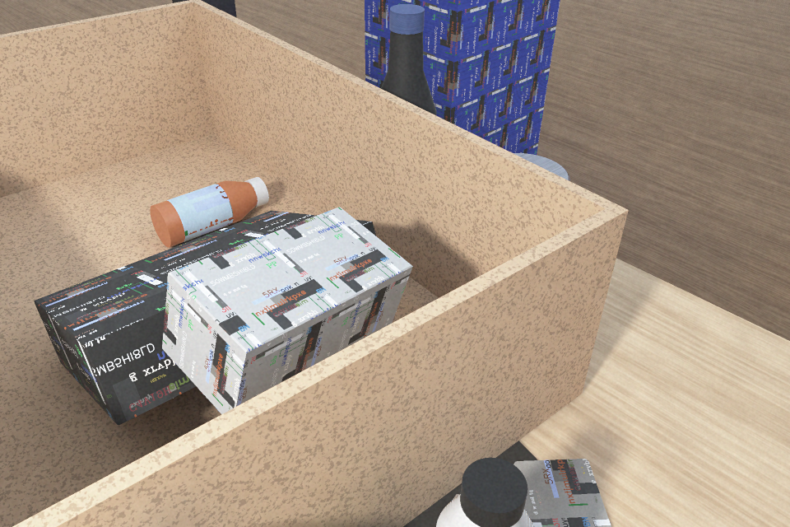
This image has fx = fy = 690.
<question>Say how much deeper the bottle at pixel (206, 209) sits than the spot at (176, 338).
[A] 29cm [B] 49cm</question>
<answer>A</answer>
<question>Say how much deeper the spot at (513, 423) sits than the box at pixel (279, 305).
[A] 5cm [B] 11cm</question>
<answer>B</answer>
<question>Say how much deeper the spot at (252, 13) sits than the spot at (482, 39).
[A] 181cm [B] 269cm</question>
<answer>A</answer>
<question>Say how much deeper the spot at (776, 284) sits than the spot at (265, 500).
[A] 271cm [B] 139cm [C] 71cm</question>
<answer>B</answer>
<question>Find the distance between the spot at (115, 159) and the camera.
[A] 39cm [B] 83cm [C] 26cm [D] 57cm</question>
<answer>B</answer>
